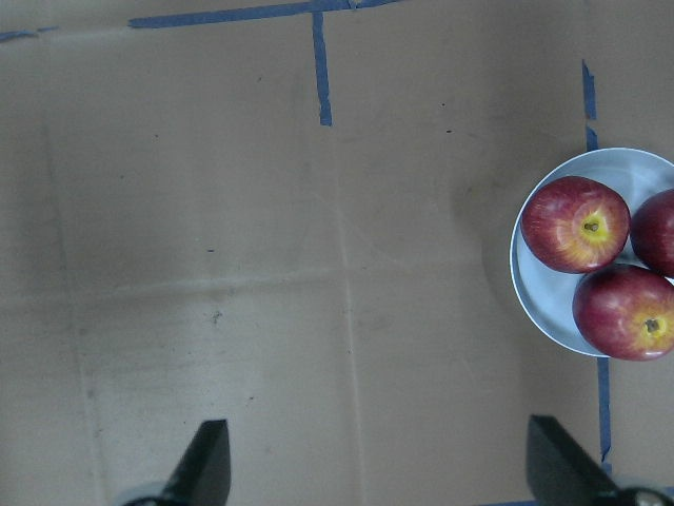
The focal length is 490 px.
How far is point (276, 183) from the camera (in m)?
0.44
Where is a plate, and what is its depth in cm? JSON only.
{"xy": [635, 173], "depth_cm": 43.0}
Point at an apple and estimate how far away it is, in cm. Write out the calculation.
Pixel: (576, 218)
Opposite edges: (575, 176), (575, 272)
Size in the image = 272 - 176 = 96 px
Real size ≈ 7.6 cm
Distance from the camera = focal length · real size / size in the image = 490 · 7.6 / 96 = 38.8 cm
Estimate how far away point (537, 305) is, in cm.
44.2
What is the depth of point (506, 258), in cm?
44.6
